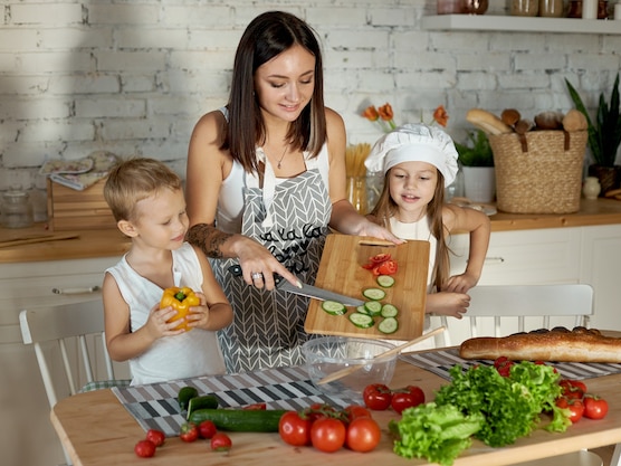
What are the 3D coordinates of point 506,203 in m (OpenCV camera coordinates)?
(0.81, -0.12, 3.85)

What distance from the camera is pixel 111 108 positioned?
3597mm

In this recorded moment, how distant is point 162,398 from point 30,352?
54.0 inches

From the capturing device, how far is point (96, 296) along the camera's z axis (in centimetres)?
317

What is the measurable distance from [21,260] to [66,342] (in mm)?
309

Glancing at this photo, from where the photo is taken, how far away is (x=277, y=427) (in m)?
1.71

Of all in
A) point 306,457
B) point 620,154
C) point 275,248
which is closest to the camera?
point 306,457

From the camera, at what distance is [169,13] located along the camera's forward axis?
3.62m

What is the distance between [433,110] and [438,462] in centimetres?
274

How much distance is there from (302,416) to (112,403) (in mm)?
448

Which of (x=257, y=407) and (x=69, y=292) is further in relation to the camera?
(x=69, y=292)

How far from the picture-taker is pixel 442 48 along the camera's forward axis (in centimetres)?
411

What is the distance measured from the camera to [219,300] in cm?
235

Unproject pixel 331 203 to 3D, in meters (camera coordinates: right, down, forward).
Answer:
(0.06, -0.08, 2.68)

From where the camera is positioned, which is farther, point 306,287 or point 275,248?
point 275,248

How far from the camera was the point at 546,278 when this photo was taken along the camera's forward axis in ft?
12.4

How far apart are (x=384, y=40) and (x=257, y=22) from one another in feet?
5.49

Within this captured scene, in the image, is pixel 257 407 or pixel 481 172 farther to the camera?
pixel 481 172

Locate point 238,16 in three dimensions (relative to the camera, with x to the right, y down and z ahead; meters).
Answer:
(-0.29, -0.86, 3.71)

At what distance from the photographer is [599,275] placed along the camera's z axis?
3.89 metres

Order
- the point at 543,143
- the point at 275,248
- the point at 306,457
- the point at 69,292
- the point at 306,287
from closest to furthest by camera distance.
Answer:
the point at 306,457
the point at 306,287
the point at 275,248
the point at 69,292
the point at 543,143

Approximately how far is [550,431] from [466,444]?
0.74 ft

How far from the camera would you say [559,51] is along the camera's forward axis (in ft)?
14.3
